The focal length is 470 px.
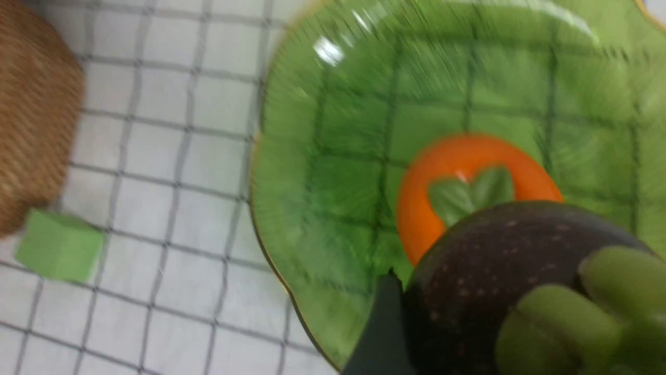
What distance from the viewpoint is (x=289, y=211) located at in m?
0.303

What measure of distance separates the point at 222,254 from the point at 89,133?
15.1 centimetres

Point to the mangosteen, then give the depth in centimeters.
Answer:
(483, 270), 9.5 centimeters

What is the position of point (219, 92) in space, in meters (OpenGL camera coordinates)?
(-0.091, 0.076, -0.349)

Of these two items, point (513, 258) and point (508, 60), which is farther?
point (508, 60)

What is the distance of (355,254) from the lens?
0.993ft

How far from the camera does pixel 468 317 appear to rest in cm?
9.3

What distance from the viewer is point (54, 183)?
0.356 meters

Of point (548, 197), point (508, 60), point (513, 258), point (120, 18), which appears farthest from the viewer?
point (120, 18)

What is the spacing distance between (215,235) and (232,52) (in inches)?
5.35

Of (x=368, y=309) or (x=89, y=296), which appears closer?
(x=368, y=309)

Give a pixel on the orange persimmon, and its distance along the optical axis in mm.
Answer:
[458,161], 240 mm

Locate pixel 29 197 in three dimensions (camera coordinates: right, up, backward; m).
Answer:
(-0.228, -0.001, -0.345)

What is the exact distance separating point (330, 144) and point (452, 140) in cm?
9.7

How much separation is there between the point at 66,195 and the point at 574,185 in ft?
1.175

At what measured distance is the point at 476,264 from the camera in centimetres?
9.7

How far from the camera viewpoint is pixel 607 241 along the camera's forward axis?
9.5cm

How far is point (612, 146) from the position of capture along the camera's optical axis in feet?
0.919

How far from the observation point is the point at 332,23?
0.997 ft
